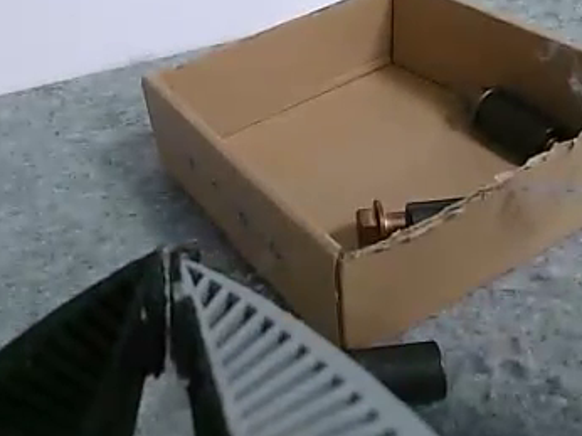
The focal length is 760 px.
straight-line distance point 402,255 to the box wall at 259,194 ... 53 millimeters.
depth reading for the box wall at 259,194 ... 266 millimeters.
point 306,433 → the sleeve at 407,371 length ... 156 millimeters.
distant one of point 535,0, point 394,147 ... Point 535,0.
point 22,95 farther than point 402,255 by ... 190 millimeters.
straight-line distance point 493,184 to point 394,147 ... 105 millimeters.
measured depth of point 455,381 ... 258 millimeters.
